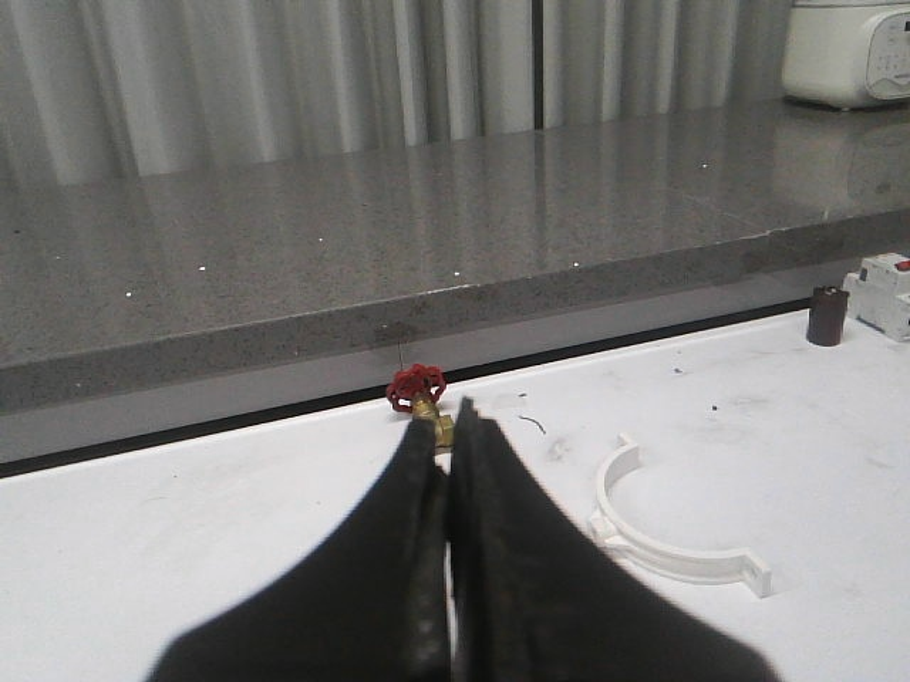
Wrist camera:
Q1. Compute the real length of the dark cylinder. A rough figure will do. Reply in plain English.
A1. My estimate is 6 cm.

Q2. I want to know how far the dark cylinder is from the camera. A rough figure will do. Reply in plain English.
A2. It's 65 cm away.

